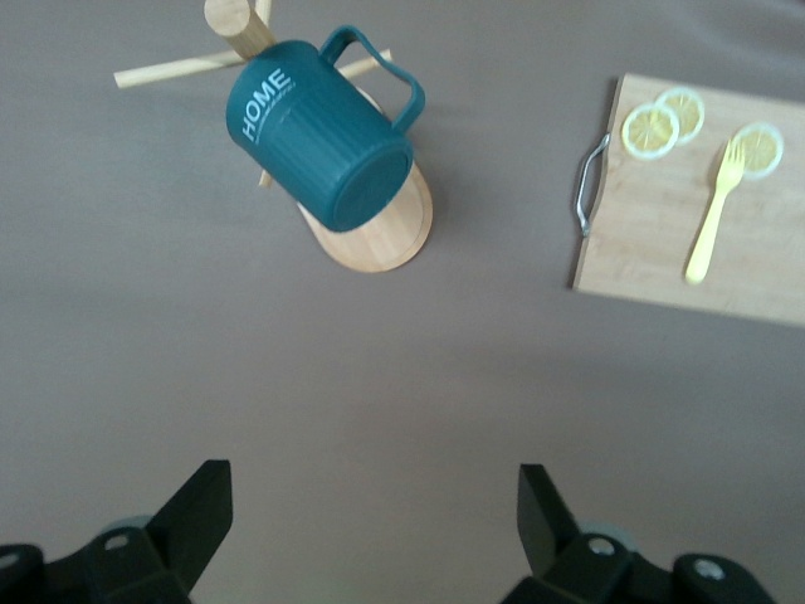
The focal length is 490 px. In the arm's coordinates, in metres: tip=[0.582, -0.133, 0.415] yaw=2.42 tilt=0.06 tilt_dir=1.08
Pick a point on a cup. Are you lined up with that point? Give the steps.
Cup: at (297, 116)
Spot straight below the gripper: (393, 308)
Gap right in the image ≈ -0.045 m
Gap up in the image ≈ 0.153 m
Image right, in the arm's axes = (cos(yaw), sin(yaw)) = (cos(2.42), sin(2.42)) = (-0.751, 0.661)
Image up, in the arm's axes = (-sin(yaw), cos(yaw)) = (-0.661, -0.751)
Move = gap right × image right + gap up × image up = -0.045 × (-0.751, 0.661) + 0.153 × (-0.661, -0.751) = (-0.067, -0.145) m
Goal = tip + move = (0.582, -0.133) + (-0.067, -0.145) = (0.515, -0.278) m
Length of the move = √((-0.067)² + (-0.145)²) = 0.160 m
Lined up (within 0.02 m)? 0.160 ≥ 0.02, so no
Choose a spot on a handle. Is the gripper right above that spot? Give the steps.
Handle: at (347, 34)
Spot straight below the gripper: (393, 308)
Gap right in the image ≈ -0.018 m
Gap up in the image ≈ 0.210 m
Image right, in the arm's axes = (cos(yaw), sin(yaw)) = (cos(2.42), sin(2.42)) = (-0.751, 0.661)
Image up, in the arm's axes = (-sin(yaw), cos(yaw)) = (-0.661, -0.751)
Move = gap right × image right + gap up × image up = -0.018 × (-0.751, 0.661) + 0.210 × (-0.661, -0.751) = (-0.125, -0.170) m
Goal = tip + move = (0.582, -0.133) + (-0.125, -0.170) = (0.457, -0.303) m
Length of the move = √((-0.125)² + (-0.170)²) = 0.211 m
Lined up (within 0.02 m)? 0.211 ≥ 0.02, so no
